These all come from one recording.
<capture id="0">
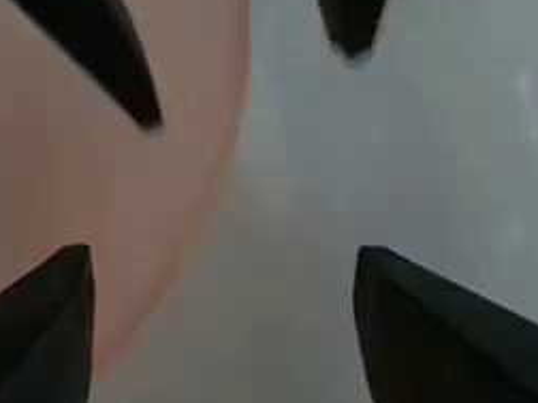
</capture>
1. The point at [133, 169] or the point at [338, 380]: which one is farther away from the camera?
the point at [133, 169]
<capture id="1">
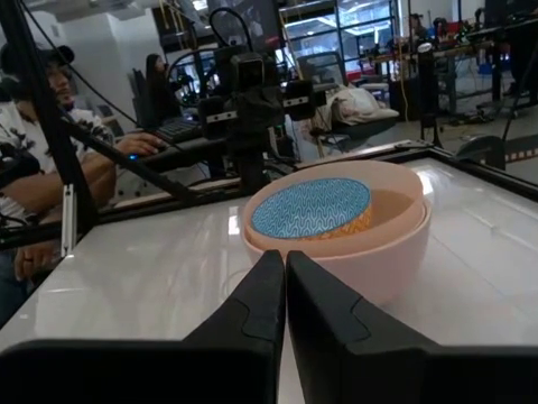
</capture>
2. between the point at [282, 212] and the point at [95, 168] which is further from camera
the point at [95, 168]
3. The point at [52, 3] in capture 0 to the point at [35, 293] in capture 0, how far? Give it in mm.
41mm
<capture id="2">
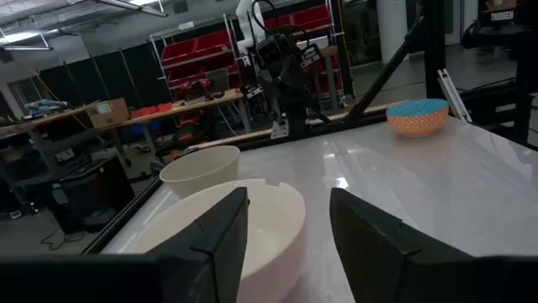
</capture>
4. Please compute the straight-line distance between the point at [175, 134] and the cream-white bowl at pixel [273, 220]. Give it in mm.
2754mm
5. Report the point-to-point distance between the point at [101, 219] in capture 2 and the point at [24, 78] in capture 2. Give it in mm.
3311mm
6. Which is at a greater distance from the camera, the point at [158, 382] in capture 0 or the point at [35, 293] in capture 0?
the point at [158, 382] in capture 0
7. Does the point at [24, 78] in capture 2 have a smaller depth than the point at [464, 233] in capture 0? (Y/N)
N
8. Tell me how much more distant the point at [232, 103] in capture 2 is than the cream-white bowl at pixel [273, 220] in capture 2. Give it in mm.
2929mm
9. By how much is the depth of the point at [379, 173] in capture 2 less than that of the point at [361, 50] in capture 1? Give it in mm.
3658mm
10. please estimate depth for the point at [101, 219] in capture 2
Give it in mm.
2389mm
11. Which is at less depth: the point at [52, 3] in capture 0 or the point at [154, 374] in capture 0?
the point at [52, 3] in capture 0
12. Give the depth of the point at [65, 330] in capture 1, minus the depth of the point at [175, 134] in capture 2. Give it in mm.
-2473mm
